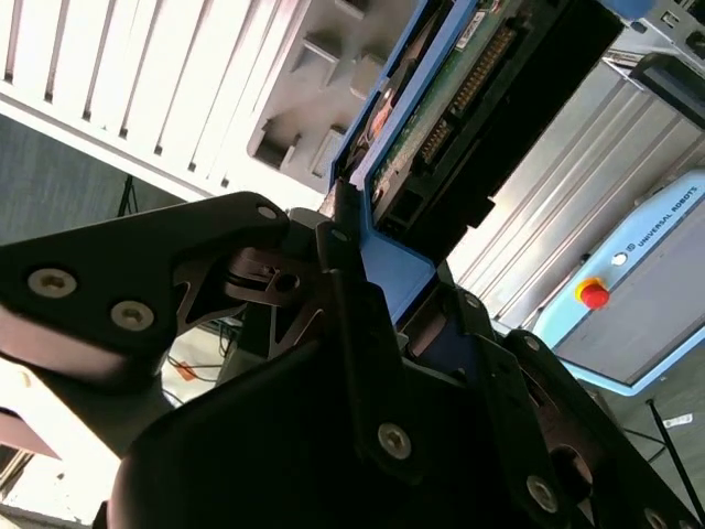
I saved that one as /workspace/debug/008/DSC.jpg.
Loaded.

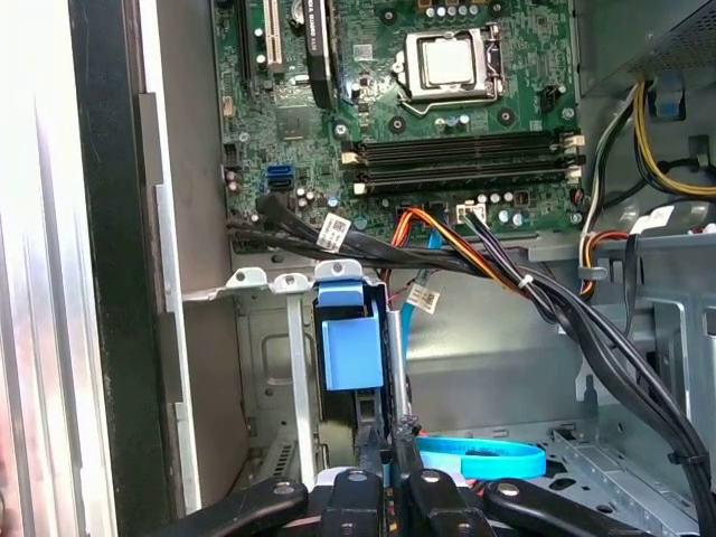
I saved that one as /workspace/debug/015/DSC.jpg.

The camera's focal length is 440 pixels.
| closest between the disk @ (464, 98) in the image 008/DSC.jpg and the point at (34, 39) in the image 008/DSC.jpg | the disk @ (464, 98) in the image 008/DSC.jpg |
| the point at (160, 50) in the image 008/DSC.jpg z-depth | 43 centimetres |
